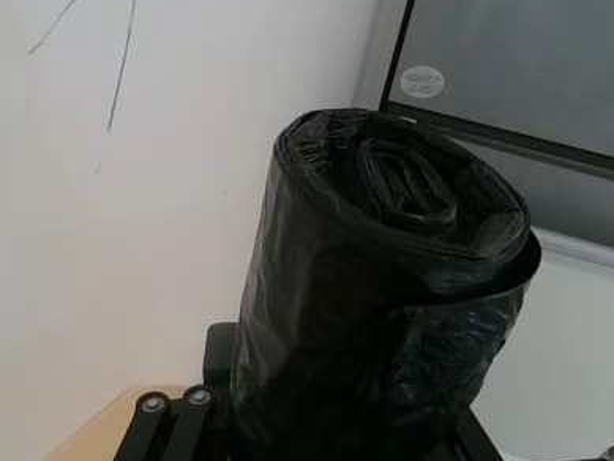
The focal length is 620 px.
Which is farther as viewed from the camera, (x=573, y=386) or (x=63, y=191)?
(x=573, y=386)

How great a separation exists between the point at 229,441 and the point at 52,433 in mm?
361

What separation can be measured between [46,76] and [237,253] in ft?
1.450

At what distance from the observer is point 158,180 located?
50.1cm

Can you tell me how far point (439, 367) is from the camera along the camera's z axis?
0.123 m

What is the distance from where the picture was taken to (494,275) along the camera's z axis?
0.378 ft

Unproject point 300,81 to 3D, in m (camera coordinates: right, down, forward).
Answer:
(-0.009, -0.189, 0.815)

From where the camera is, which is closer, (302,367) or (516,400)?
(302,367)

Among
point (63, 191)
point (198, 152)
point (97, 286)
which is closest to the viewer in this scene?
point (63, 191)

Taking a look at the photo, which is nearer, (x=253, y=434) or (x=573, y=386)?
(x=253, y=434)

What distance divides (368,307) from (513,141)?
112.4 cm

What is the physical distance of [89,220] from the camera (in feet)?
1.369

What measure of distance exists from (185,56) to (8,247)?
21.4cm

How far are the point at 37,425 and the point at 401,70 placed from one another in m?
0.939

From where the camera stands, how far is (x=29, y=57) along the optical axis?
1.027 feet

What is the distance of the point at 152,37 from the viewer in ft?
1.395

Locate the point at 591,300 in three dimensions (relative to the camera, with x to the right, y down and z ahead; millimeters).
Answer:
(394, 98, 873)

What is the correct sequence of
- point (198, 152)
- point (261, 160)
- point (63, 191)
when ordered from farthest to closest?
point (261, 160) > point (198, 152) > point (63, 191)

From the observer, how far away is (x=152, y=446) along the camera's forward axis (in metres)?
0.148

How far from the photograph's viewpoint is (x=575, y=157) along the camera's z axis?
1.161 meters

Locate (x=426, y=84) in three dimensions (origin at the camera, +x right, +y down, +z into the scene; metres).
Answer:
(0.217, -0.263, 1.170)

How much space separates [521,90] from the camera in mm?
1148

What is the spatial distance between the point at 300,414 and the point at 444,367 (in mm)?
33
